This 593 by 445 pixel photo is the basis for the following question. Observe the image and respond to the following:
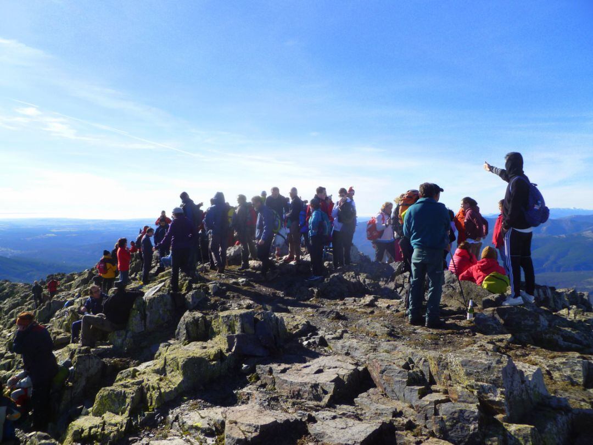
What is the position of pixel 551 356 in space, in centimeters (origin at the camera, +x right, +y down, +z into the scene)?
(535, 280, 741)

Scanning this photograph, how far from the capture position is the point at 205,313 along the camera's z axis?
11672 millimetres

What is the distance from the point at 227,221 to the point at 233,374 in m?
9.52

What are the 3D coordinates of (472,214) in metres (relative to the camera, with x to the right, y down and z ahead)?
(6.13, -0.28, 12.32)

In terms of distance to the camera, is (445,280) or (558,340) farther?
(445,280)

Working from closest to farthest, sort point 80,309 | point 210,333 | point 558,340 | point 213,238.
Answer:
point 558,340, point 210,333, point 80,309, point 213,238

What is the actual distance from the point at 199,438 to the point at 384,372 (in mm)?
3549

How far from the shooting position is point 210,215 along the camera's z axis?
16.6 m

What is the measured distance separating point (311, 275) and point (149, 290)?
694 centimetres

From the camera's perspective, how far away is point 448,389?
6.16m

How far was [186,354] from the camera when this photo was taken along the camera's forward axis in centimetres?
874

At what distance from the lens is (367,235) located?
1856 cm

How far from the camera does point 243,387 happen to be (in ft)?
25.5

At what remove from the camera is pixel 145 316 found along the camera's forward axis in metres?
12.4

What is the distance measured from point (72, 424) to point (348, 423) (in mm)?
6081

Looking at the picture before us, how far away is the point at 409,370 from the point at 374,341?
1.89 metres

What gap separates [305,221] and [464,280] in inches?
321

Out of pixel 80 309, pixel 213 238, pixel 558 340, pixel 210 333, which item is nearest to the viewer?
pixel 558 340

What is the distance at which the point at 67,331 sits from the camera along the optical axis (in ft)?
49.8

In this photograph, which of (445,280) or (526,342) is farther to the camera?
(445,280)

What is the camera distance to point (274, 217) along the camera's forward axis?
52.2 ft

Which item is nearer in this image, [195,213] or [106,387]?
[106,387]

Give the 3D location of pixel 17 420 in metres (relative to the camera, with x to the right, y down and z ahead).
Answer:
(-7.10, 5.02, 8.99)
